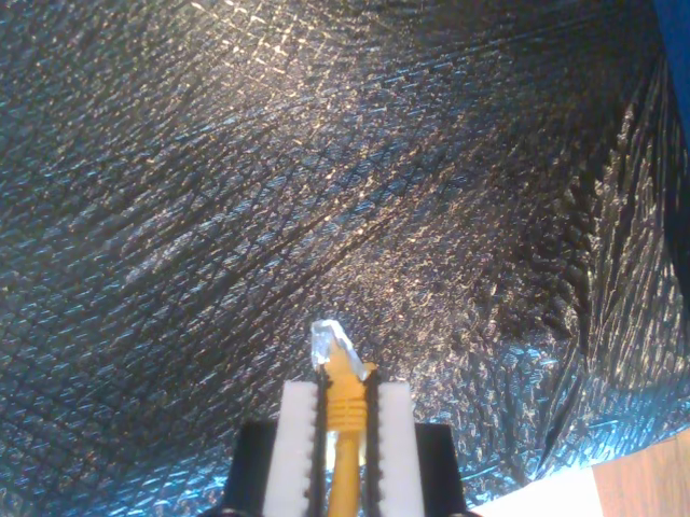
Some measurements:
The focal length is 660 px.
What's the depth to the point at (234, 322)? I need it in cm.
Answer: Approx. 32.4 centimetres
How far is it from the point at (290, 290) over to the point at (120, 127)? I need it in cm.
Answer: Approx. 11.5 centimetres
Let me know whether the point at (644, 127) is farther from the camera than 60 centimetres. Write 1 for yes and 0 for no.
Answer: 0
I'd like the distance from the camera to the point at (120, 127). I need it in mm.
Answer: Approx. 322 millimetres
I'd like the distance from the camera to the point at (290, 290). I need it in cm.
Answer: Approx. 32.7 centimetres
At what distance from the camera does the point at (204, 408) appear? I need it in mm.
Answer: Approx. 323 millimetres
